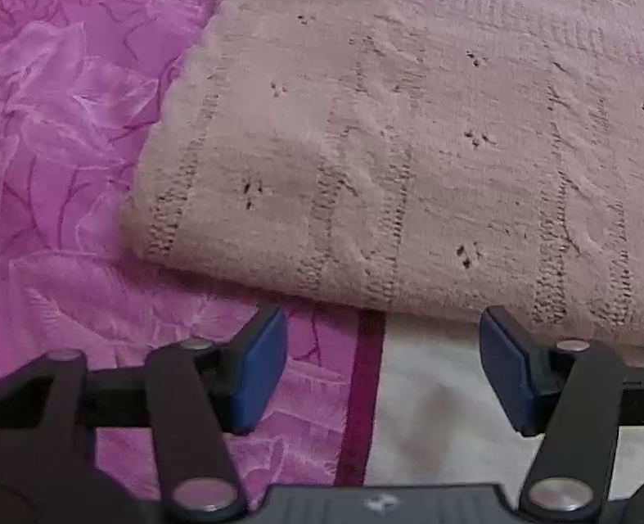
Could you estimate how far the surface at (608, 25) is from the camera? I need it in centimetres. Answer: It's 26.7 cm away.
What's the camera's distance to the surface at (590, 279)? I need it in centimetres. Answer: Depth: 18.5 cm.
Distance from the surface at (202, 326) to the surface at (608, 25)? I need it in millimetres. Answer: I get 241 mm.
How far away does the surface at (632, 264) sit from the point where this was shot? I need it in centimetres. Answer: About 18.9 cm.
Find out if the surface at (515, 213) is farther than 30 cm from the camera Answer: nope
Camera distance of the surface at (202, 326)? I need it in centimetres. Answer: Somewhere near 19.1 cm.
